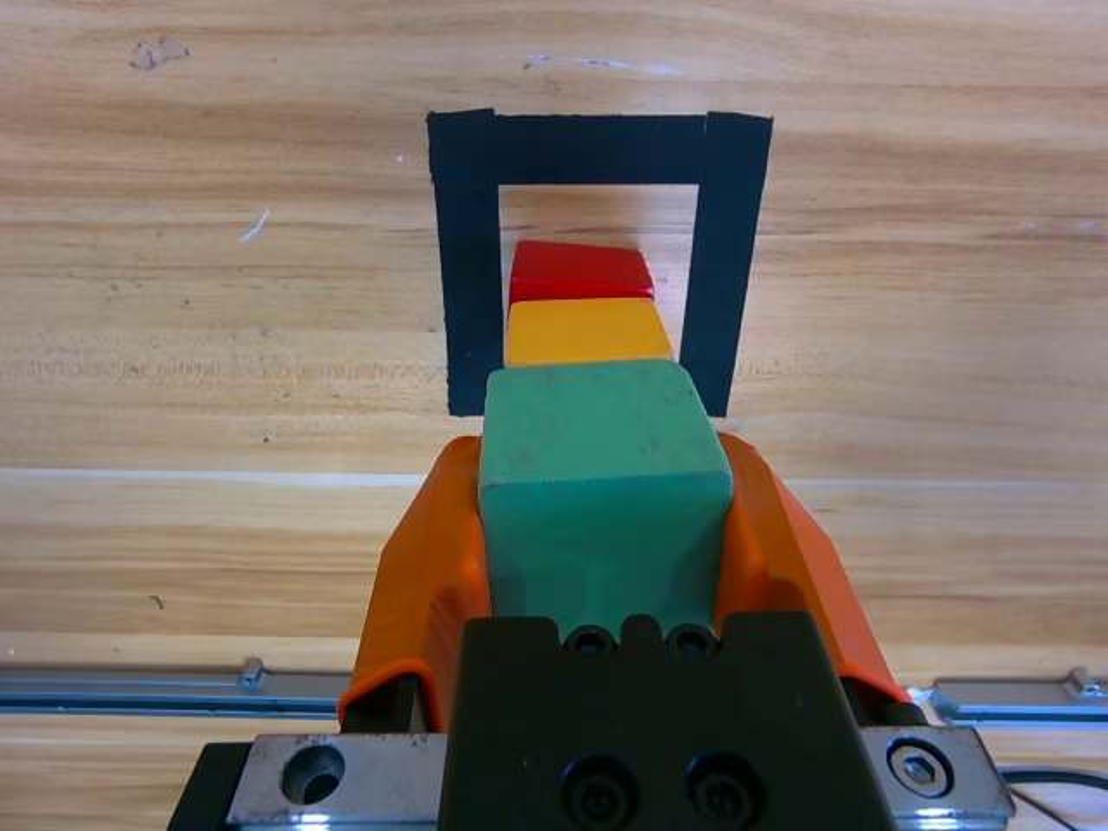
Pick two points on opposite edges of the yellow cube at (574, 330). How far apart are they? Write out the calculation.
Physical size ≈ 3.7 cm
Edge pixels: (508, 334), (663, 326)
Size in pixels = √((663 - 508)² + (334 - 326)²) = 155 px
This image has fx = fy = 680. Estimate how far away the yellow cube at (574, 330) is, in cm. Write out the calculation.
Depth = focal length · physical size / size in pixels = 680 · 3.7 / 155 = 16.2 cm
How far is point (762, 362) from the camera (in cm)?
24.1
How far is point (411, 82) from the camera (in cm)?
19.7
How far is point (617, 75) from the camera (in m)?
0.20
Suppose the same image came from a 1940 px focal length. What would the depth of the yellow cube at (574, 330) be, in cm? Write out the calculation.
Depth = focal length · physical size / size in pixels = 1940 · 3.7 / 155 = 46.3 cm
